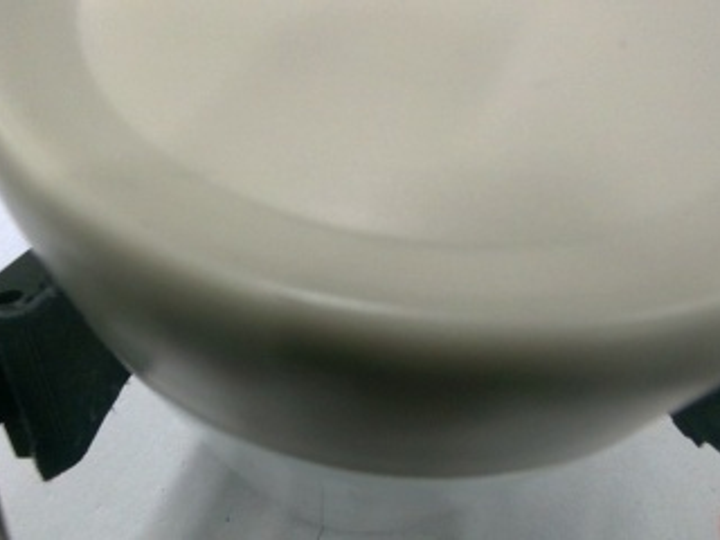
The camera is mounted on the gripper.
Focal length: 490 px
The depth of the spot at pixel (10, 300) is 6.8 cm.
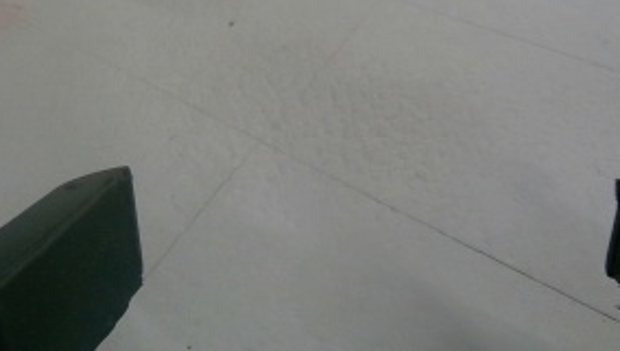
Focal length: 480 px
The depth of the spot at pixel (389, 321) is 13.9 cm.
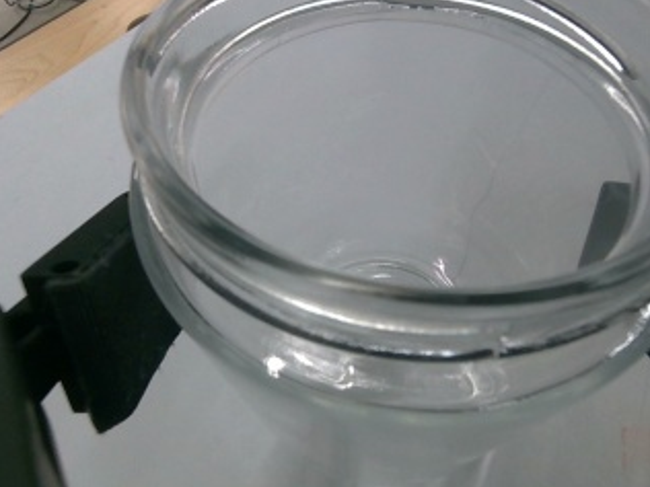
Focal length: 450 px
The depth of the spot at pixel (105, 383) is 7.4 cm.
